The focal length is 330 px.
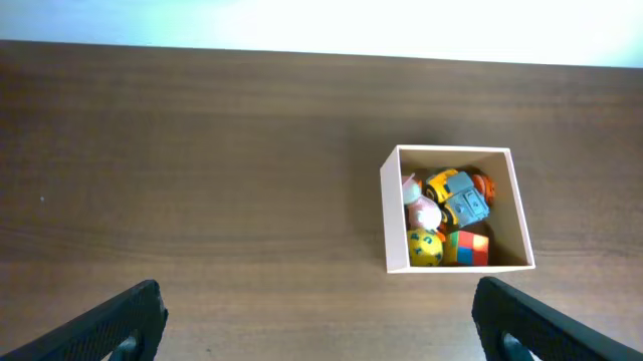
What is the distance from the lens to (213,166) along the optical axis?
57.6 centimetres

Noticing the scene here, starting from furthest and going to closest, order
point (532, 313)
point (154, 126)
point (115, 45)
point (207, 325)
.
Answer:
point (115, 45) > point (154, 126) > point (207, 325) > point (532, 313)

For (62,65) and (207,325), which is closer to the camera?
(207,325)

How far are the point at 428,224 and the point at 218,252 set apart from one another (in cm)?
34.1

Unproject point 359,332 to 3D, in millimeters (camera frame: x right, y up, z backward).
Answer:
(56, -235, -505)

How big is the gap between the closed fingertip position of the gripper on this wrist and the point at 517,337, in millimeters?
51

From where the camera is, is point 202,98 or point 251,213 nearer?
point 251,213

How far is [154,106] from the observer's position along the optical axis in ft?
1.991

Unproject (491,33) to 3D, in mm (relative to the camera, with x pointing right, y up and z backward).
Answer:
(333, 292, -637)

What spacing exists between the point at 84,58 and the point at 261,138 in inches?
15.30

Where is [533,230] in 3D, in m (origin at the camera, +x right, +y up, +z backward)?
(0.381, -0.088, -0.584)

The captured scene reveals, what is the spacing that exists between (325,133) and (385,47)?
0.231 metres

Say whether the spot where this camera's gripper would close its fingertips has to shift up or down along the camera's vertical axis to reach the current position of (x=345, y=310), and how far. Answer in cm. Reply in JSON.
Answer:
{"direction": "down", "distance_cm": 17.0}

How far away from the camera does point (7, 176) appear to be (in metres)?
0.541

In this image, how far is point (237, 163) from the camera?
0.582 m

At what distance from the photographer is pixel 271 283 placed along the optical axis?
519 mm

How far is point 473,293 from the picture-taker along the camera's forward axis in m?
0.539

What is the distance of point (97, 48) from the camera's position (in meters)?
0.640

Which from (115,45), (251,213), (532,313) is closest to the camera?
(532,313)

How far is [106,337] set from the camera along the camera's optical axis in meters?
0.071

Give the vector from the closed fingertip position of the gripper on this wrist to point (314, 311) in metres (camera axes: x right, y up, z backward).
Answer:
(-0.011, -0.170, -0.414)

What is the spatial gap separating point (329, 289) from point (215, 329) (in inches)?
7.18

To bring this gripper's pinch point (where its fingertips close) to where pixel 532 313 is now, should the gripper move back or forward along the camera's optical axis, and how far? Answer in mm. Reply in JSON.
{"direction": "back", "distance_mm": 25}

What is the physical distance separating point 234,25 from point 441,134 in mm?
448

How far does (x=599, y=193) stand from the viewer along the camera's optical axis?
0.619 metres

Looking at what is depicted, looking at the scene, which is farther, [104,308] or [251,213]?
[251,213]

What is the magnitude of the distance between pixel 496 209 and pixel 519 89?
12.38 inches
